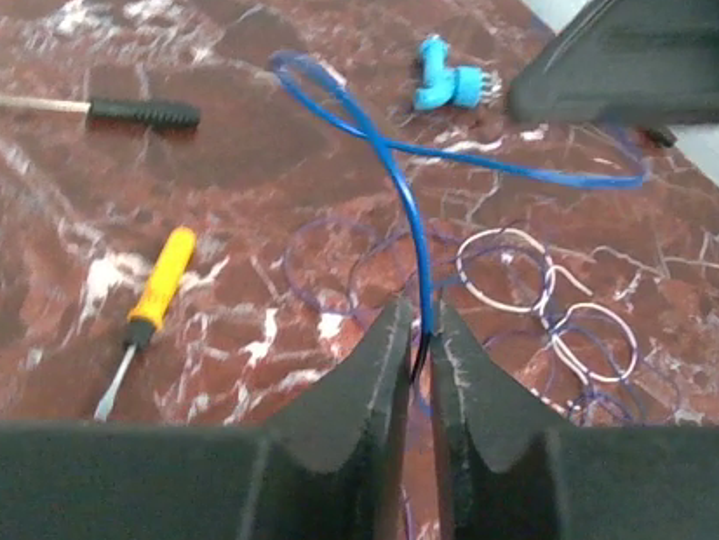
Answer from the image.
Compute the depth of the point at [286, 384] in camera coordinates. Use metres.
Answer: about 0.408 m
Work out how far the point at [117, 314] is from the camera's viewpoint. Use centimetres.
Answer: about 40.1 cm
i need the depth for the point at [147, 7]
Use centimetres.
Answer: about 57.8 cm
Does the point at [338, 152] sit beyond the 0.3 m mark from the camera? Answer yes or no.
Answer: yes
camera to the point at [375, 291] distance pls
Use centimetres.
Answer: about 47.2 cm
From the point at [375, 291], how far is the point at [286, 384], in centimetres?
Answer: about 9.8 cm
